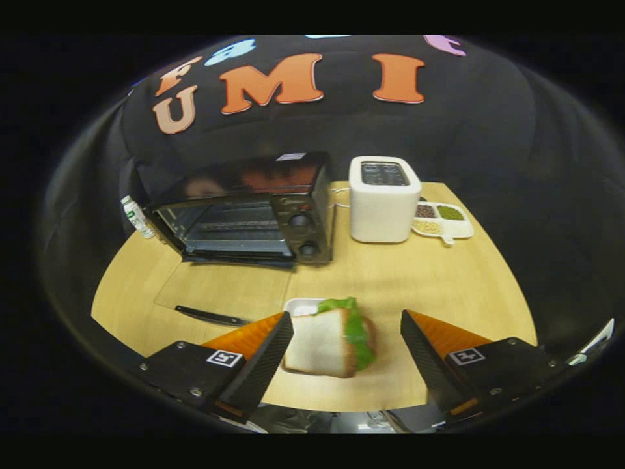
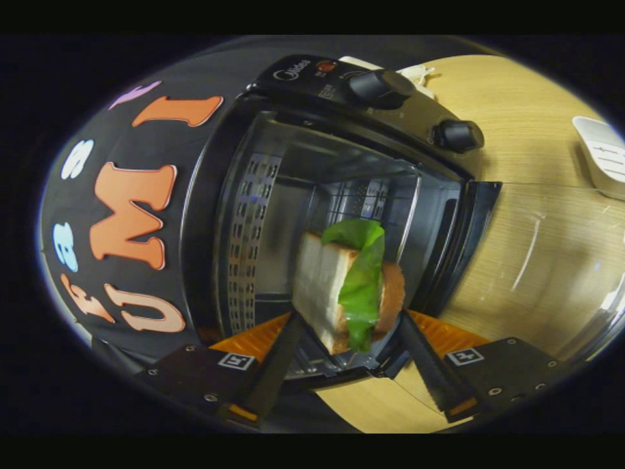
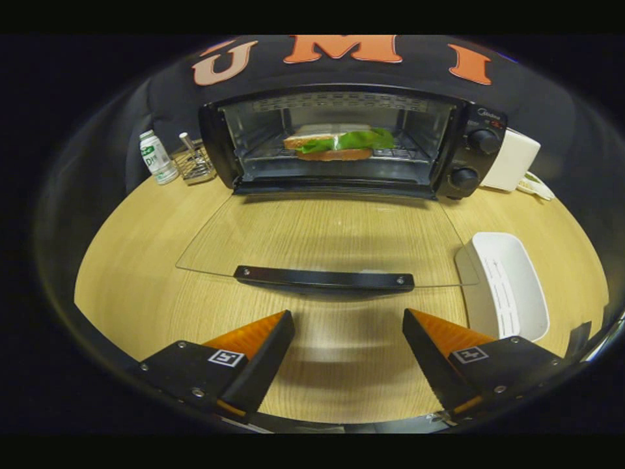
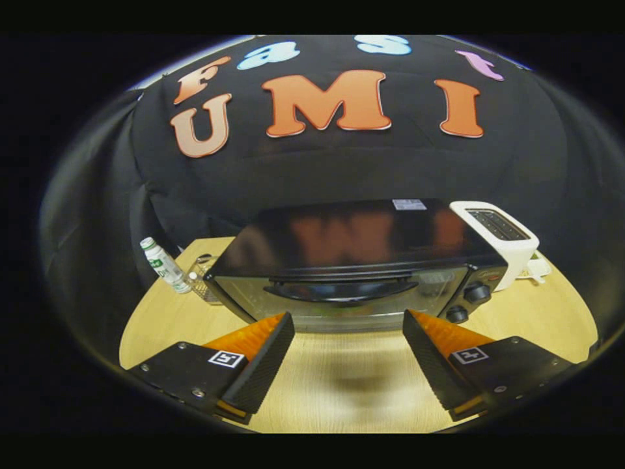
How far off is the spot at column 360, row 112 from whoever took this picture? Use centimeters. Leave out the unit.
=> 53.4
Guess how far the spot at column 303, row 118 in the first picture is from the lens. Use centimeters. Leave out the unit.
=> 63.3
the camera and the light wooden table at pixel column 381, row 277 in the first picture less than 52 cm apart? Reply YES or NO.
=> YES.
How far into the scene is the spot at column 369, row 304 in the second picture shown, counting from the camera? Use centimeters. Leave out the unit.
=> 12.2
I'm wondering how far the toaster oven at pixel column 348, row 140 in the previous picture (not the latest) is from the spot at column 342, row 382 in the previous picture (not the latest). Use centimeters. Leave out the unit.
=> 28.4
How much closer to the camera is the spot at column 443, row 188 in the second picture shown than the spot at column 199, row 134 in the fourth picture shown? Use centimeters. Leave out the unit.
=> 51.9
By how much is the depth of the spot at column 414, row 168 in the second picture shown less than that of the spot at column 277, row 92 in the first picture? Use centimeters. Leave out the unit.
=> 42.3
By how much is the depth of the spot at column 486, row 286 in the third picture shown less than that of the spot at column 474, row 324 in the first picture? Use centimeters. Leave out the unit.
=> 10.9
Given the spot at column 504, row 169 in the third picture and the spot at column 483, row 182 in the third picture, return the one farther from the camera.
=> spot at column 483, row 182 in the third picture
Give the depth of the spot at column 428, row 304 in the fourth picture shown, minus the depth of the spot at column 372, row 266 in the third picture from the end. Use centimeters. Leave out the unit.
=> 10.6
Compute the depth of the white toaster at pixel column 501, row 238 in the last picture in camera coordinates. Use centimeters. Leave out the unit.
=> 26.7
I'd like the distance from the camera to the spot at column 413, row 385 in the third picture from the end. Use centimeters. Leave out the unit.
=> 17.3
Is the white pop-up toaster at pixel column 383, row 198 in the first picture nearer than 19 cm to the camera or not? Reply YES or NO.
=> NO.
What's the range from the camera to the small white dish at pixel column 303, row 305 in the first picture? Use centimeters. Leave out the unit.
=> 30.8
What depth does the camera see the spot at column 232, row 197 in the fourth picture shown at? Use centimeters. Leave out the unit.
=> 80.7
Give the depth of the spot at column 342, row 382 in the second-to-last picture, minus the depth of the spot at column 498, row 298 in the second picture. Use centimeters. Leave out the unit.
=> 2.6
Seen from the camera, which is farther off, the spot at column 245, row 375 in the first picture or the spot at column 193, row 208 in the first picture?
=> spot at column 193, row 208 in the first picture
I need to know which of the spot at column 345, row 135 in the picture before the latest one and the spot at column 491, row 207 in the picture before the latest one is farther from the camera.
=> spot at column 491, row 207 in the picture before the latest one
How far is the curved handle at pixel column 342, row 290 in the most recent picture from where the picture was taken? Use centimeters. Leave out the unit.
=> 20.5
